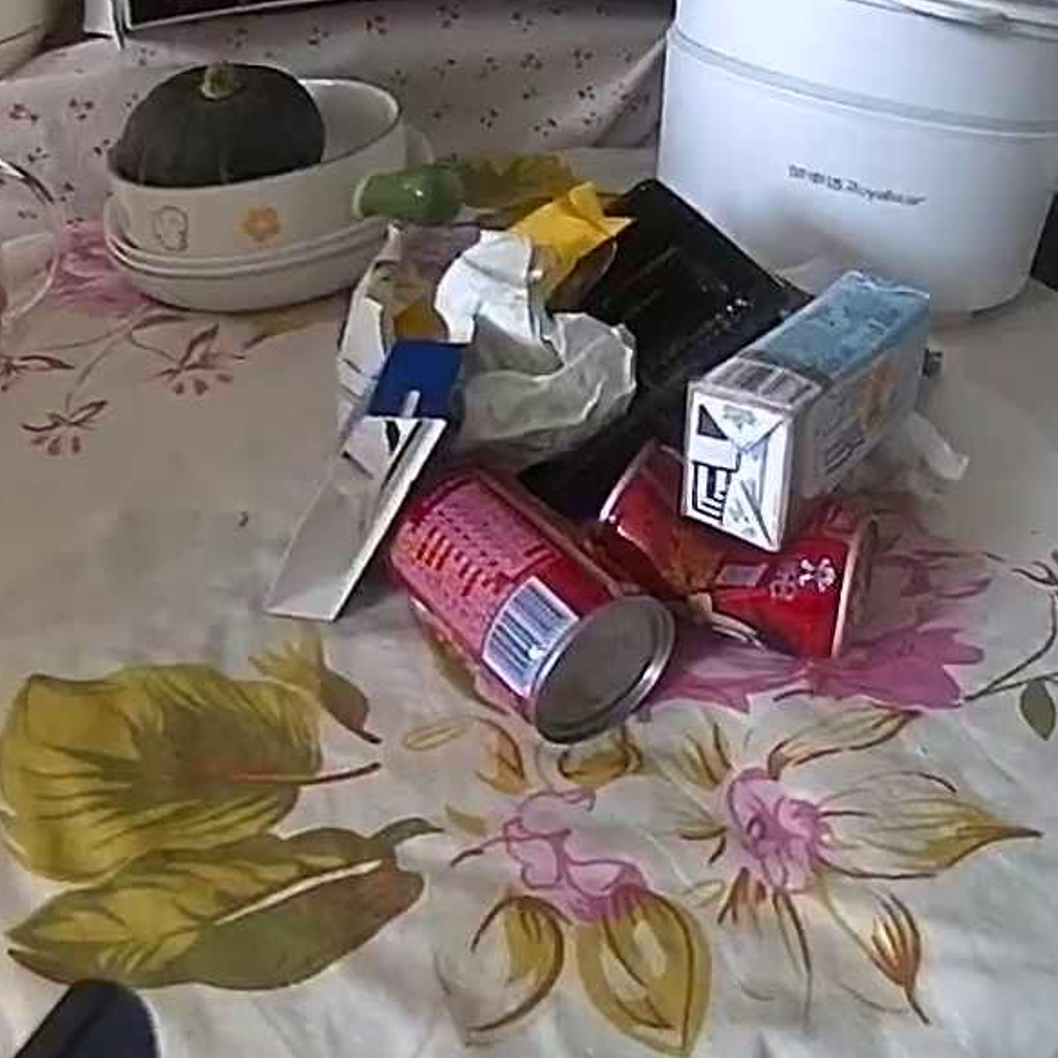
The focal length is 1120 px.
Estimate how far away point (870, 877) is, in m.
0.298
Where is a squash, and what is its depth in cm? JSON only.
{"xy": [230, 122], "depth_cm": 44.3}
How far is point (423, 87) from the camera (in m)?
0.603
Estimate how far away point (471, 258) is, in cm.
36.2
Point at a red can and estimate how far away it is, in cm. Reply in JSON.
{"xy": [491, 573], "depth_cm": 31.3}
